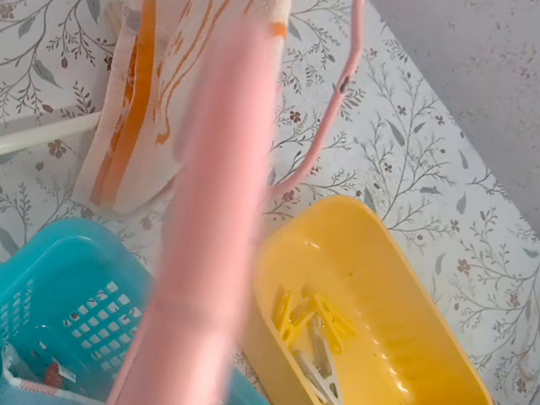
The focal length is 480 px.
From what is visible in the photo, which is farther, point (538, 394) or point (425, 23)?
point (425, 23)

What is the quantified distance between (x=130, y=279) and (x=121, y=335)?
0.054m

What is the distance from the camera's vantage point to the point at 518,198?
79.3cm

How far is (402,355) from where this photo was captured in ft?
1.697

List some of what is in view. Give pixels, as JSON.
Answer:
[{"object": "hanger", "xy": [186, 315]}]

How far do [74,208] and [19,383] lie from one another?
14.7 centimetres

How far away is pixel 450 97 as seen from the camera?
2.566 ft

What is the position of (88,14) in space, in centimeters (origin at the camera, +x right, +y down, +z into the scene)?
(-16.7, -16.8, 44.3)

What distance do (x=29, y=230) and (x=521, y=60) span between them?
622 mm

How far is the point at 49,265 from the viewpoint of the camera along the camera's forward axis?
0.870ft

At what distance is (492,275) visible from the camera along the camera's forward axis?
2.214ft

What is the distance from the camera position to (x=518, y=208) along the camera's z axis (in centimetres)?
80.0

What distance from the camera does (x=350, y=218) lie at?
0.503 m

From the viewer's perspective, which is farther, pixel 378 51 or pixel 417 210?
pixel 378 51

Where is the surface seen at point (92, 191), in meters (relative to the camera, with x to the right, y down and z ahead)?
(-0.144, -0.011, 0.384)

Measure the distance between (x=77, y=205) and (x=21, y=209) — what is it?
1.84 inches

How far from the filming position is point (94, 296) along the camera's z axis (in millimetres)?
292

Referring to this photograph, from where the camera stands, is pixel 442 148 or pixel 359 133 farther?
pixel 442 148
